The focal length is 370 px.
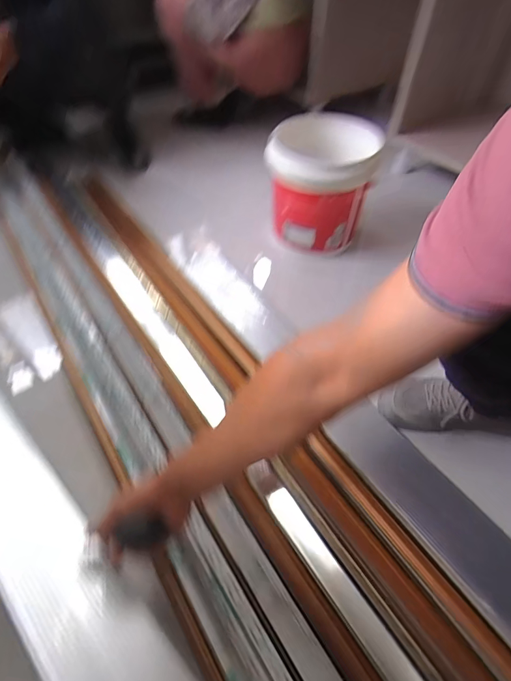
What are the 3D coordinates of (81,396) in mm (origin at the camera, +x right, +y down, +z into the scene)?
(-336, 109, 715)

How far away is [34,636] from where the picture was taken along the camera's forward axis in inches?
16.03

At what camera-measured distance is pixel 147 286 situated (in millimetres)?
873

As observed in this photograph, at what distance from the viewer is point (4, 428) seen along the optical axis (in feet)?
1.990

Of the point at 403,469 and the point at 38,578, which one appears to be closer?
the point at 38,578

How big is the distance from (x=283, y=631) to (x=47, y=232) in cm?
99.0

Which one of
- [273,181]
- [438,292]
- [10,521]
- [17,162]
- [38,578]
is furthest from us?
[17,162]

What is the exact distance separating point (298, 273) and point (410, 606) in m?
0.779

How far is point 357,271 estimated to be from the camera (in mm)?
1022

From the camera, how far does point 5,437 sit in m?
0.597

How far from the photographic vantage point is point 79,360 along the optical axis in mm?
730

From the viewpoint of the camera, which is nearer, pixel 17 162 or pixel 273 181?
pixel 273 181

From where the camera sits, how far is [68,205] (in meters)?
1.073

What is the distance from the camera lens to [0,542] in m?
0.485

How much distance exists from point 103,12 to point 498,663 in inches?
68.20

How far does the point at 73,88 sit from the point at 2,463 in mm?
1183

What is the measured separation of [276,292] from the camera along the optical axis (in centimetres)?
110.2

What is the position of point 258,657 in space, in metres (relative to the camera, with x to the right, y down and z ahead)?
(0.004, 0.389, 0.455)

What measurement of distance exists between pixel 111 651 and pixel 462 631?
456 millimetres

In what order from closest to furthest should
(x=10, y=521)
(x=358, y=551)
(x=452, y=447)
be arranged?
1. (x=10, y=521)
2. (x=358, y=551)
3. (x=452, y=447)

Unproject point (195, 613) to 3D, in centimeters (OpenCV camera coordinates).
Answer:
(-8.0, 36.4, 49.3)

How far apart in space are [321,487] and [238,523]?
152mm

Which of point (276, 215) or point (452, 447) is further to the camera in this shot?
point (276, 215)
